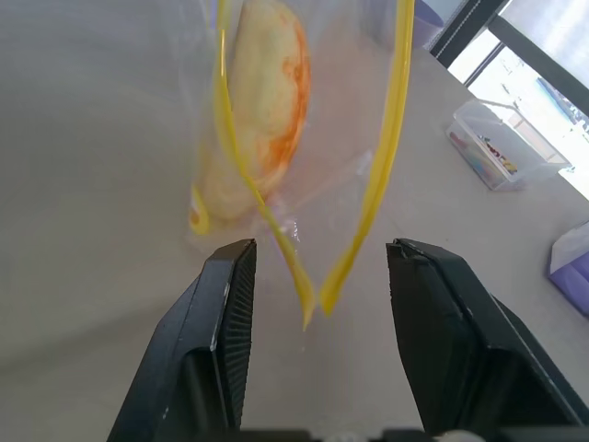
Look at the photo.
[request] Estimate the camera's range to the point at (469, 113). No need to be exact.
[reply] 0.40 m
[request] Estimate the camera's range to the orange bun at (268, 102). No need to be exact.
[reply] 0.14 m
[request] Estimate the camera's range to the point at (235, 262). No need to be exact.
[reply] 0.08 m
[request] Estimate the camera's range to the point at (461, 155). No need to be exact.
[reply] 0.40 m
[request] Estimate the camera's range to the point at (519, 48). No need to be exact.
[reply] 0.72 m
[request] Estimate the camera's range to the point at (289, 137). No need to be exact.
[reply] 0.14 m
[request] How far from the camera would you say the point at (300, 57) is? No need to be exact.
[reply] 0.14 m
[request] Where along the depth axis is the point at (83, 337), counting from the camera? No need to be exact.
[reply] 0.13 m
